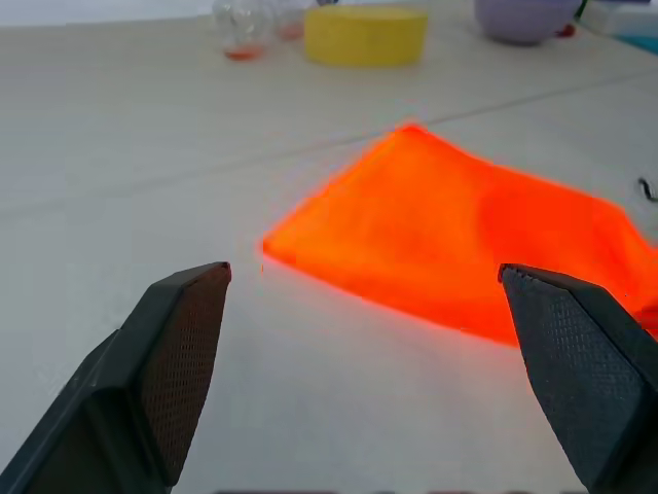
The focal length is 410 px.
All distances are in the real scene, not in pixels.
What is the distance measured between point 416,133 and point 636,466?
246 mm

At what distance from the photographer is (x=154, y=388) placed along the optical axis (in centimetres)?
6.2

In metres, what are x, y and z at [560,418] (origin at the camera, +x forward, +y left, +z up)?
(0.075, -0.043, -0.032)

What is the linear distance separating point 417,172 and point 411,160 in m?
0.013

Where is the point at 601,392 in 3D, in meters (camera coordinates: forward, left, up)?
(0.064, -0.044, -0.023)

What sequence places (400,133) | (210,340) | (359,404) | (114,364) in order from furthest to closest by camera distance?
(400,133)
(359,404)
(210,340)
(114,364)

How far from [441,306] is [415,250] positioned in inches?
1.32

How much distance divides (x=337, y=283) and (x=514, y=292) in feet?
0.374

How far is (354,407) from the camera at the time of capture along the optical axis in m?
0.151

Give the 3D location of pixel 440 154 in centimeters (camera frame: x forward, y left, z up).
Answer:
(26.0, -7.1, 6.0)

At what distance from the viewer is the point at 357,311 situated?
0.188 meters

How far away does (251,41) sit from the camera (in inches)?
17.15

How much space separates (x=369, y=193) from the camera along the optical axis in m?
0.237

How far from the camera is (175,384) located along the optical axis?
0.068m

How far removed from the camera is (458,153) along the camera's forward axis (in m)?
0.263

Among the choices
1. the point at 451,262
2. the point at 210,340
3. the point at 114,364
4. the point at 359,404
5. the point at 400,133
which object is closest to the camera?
the point at 114,364

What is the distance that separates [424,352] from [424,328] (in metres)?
0.013

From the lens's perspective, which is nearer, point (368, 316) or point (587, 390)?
point (587, 390)

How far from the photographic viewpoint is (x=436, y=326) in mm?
184

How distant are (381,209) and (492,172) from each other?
0.257ft

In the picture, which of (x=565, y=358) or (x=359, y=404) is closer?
(x=565, y=358)

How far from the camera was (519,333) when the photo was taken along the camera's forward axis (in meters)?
0.091
